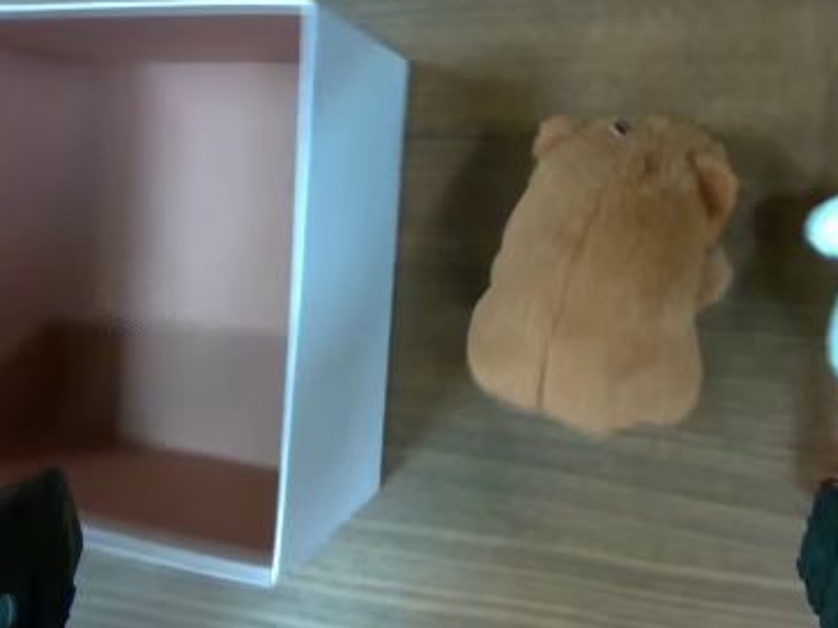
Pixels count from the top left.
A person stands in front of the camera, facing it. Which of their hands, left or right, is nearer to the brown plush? left
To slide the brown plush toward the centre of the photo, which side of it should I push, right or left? right
